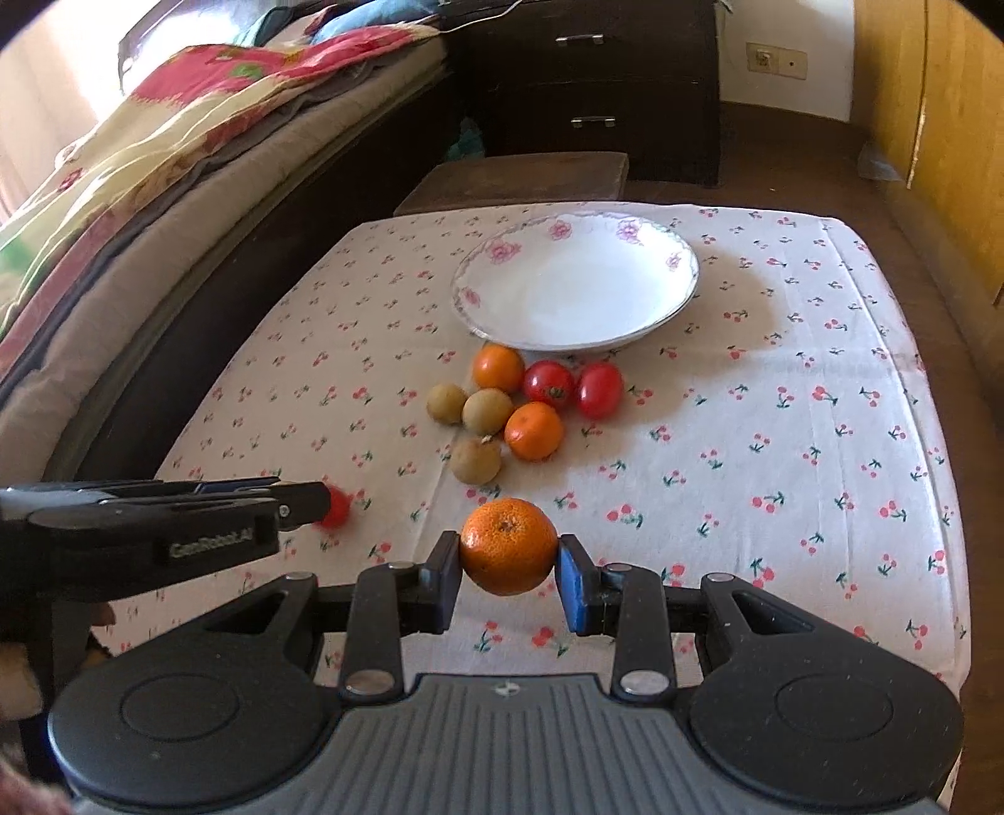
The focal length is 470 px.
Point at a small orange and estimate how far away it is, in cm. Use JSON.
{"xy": [507, 538], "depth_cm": 13.2}
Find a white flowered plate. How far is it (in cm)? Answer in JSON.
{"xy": [576, 281], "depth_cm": 35.5}
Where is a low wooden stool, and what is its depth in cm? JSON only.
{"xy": [534, 177], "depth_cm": 50.5}
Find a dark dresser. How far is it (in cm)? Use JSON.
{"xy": [556, 74], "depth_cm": 75.3}
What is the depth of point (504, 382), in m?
0.286
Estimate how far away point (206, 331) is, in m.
0.392
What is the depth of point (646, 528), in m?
0.231
